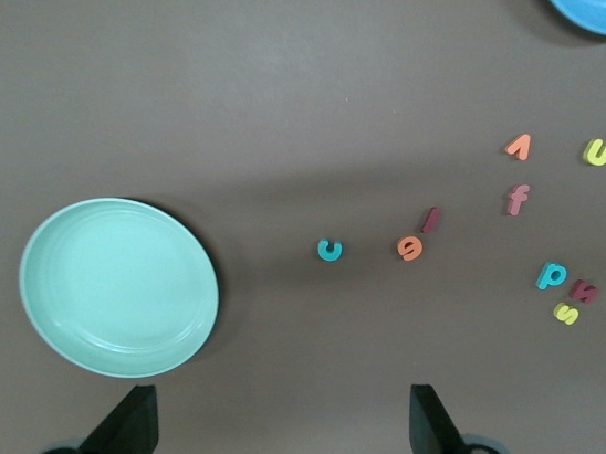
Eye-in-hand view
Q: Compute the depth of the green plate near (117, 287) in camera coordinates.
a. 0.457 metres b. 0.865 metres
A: a. 0.457 metres
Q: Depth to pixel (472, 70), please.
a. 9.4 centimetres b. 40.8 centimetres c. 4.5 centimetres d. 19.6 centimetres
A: b. 40.8 centimetres
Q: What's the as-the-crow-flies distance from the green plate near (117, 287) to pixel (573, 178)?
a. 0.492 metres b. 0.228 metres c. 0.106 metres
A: a. 0.492 metres
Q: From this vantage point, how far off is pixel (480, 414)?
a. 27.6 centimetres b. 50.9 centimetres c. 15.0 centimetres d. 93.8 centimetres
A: b. 50.9 centimetres
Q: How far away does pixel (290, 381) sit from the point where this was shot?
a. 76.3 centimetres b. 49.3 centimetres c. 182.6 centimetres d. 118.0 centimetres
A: b. 49.3 centimetres
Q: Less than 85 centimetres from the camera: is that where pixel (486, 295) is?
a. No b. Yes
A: b. Yes
